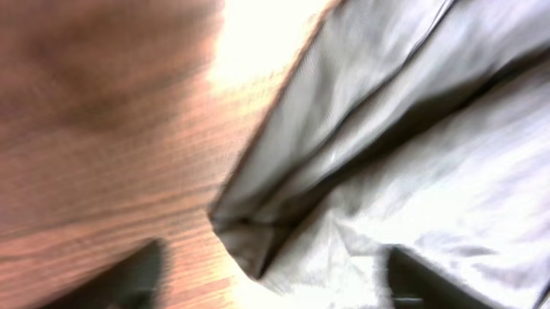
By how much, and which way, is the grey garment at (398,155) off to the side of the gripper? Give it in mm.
Right: 71mm

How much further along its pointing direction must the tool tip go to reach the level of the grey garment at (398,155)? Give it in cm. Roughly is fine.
~7cm

